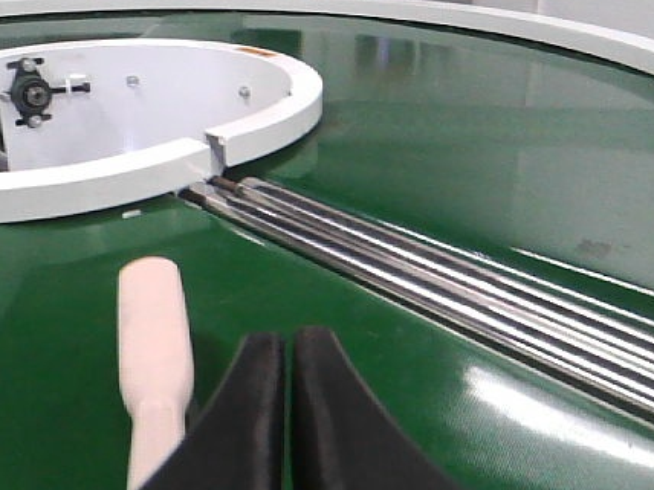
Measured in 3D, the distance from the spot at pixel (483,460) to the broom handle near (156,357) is 17.8 centimeters.
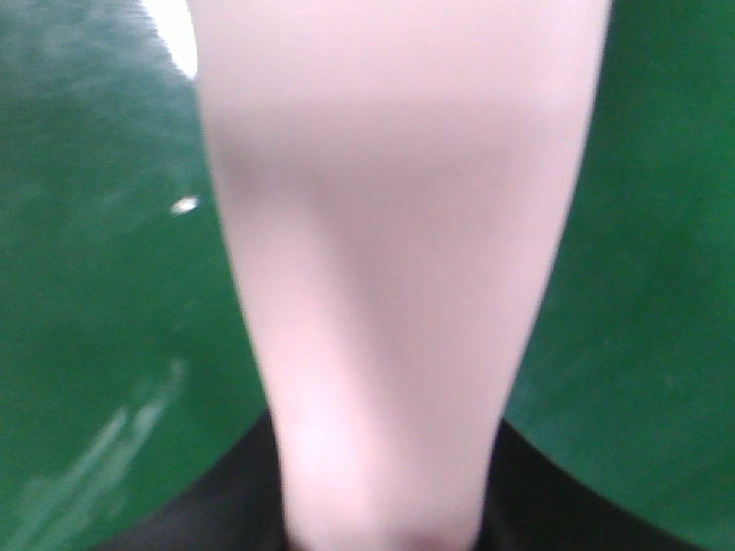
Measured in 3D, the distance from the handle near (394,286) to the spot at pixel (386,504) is 3.1 centimeters.
